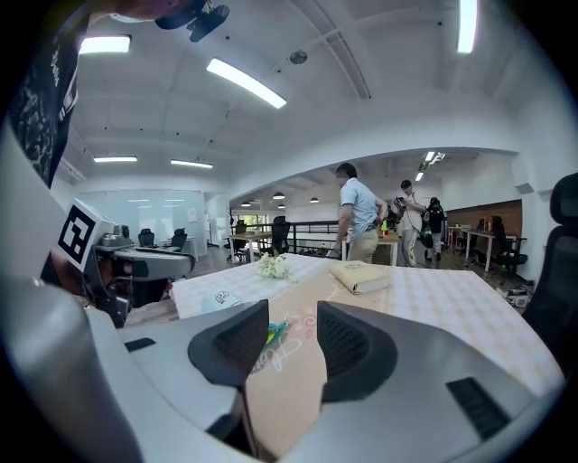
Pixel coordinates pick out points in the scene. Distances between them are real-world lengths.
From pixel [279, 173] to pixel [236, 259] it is 2.9 m.
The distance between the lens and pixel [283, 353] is 0.2 m.
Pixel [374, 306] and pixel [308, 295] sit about 0.2 m from each other.
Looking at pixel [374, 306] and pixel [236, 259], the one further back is pixel [236, 259].
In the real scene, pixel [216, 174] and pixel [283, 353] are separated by 6.3 m, point to point.
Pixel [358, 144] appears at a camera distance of 2.4 m.
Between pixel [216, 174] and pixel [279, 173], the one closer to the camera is pixel [279, 173].
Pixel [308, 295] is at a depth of 0.4 m.
